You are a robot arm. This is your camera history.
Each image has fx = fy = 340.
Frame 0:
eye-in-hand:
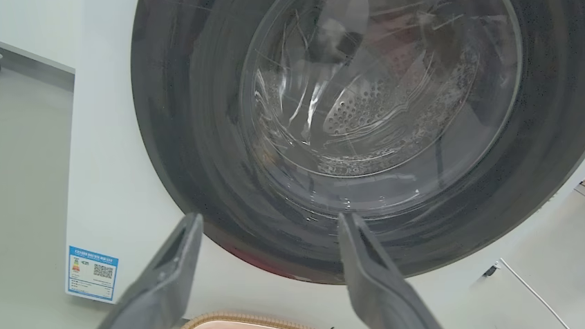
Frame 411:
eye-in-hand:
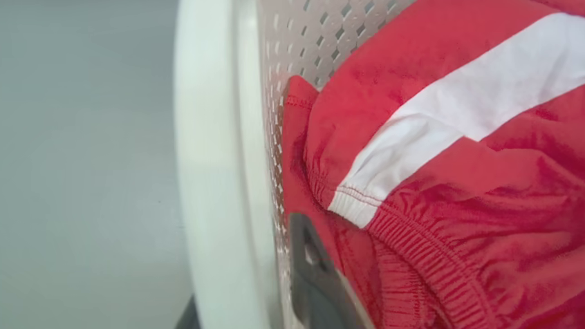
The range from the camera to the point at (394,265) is 161 millimetres.
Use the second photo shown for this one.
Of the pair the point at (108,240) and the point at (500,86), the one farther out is the point at (108,240).
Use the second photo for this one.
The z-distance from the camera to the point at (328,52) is 190 millimetres.
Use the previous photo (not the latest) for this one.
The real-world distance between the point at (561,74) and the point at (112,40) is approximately 431 millimetres.
